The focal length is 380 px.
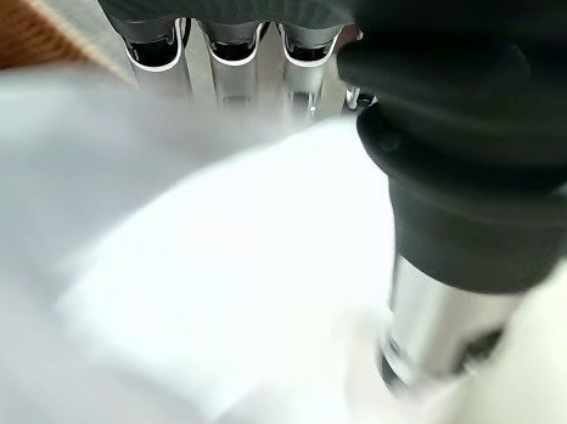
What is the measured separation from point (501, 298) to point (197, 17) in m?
0.09

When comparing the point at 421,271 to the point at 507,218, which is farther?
the point at 421,271

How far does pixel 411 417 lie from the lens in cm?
20.5

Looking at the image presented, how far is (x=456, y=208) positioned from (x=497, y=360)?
35.4cm

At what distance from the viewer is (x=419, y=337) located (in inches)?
4.79

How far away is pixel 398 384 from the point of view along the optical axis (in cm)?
15.3

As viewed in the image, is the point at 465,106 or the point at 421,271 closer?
the point at 465,106

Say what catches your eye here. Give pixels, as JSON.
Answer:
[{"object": "white cloth", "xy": [169, 311]}]

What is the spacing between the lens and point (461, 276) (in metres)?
0.09

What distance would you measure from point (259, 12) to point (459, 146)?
0.141 ft

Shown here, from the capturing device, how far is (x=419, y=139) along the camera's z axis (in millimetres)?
69

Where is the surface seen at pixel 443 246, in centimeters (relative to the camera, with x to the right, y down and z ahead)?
(3.6, 0.8, 8.9)

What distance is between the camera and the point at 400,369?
143mm

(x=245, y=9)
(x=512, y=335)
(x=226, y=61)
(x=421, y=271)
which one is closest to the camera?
(x=245, y=9)

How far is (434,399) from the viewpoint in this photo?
16.0 centimetres

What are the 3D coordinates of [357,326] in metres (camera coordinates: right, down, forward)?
(0.041, 0.064, 0.214)

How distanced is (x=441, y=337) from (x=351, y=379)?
11.2 cm

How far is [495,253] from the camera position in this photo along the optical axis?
0.276 feet
